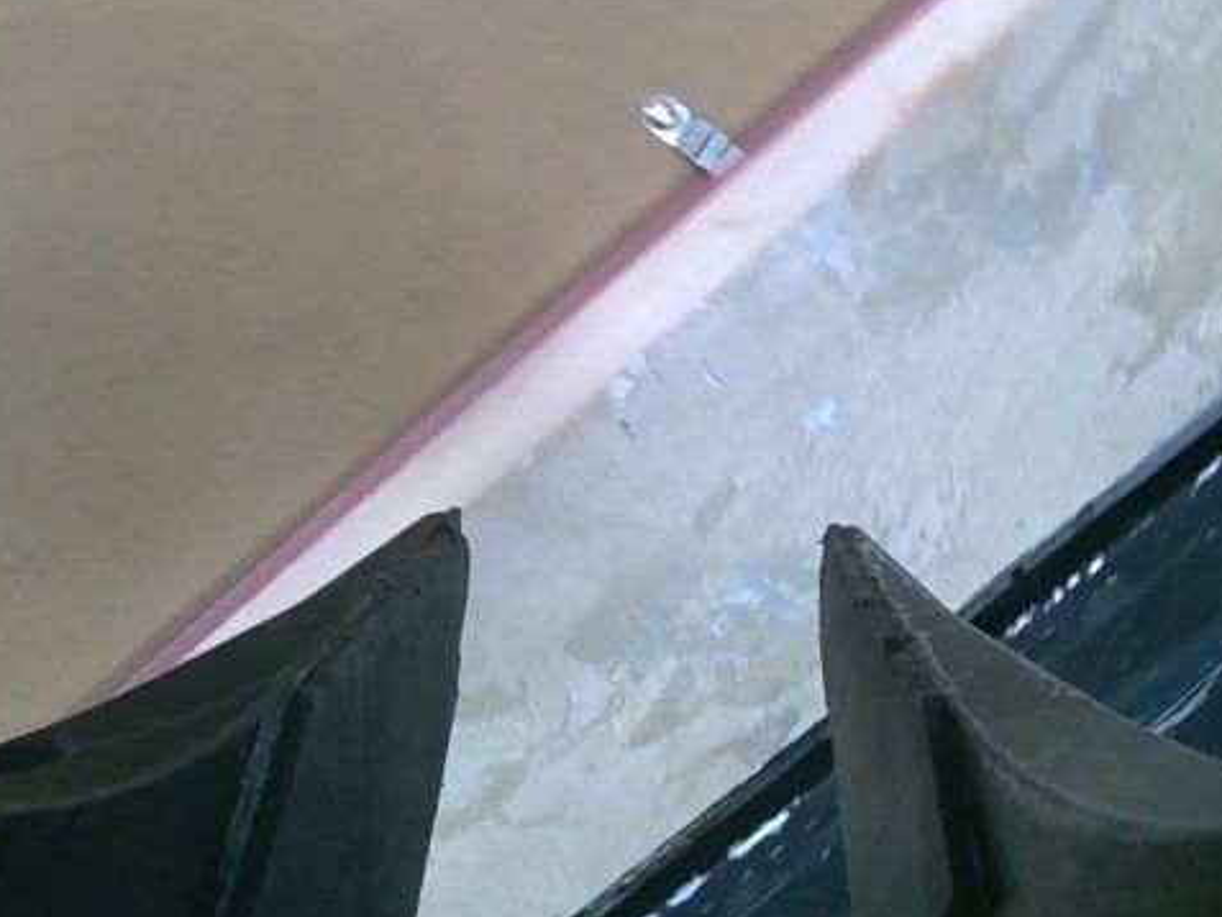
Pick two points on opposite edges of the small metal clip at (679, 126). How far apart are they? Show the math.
True size ≈ 2.0 cm
Edges: (647, 103), (732, 165)
Apparent size = √((732 - 647)² + (165 - 103)²) = 105 px
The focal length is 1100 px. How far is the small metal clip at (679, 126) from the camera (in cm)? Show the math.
Distance from the camera = focal length · true size / apparent size = 1100 · 2.0 / 105 = 21.0 cm
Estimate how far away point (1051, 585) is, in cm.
29.6
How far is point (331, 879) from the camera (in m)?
0.087
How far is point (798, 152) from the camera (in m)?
0.210
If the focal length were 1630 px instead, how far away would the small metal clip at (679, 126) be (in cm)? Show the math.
Distance from the camera = focal length · true size / apparent size = 1630 · 2.0 / 105 = 31.0 cm
